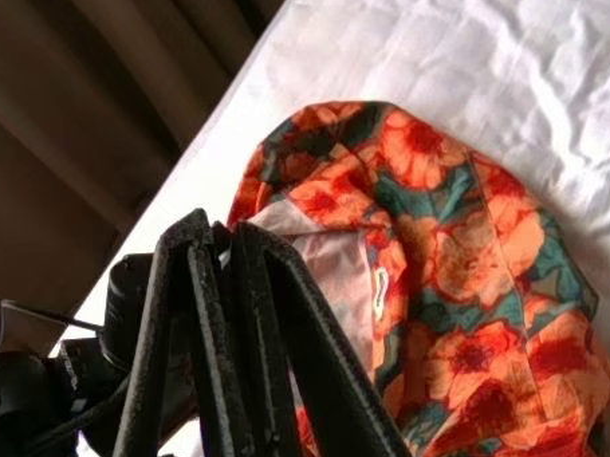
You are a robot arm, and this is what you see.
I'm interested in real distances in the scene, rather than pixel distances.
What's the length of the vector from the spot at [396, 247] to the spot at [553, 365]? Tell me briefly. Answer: My estimate is 223 mm.
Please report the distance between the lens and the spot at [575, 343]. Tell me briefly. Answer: About 686 mm.
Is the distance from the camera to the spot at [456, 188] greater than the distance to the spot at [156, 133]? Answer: no
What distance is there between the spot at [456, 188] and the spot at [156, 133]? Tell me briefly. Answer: Just about 1279 mm.
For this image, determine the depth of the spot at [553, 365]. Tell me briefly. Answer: Its depth is about 676 mm.
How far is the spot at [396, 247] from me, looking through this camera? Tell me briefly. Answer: 858 mm, roughly.
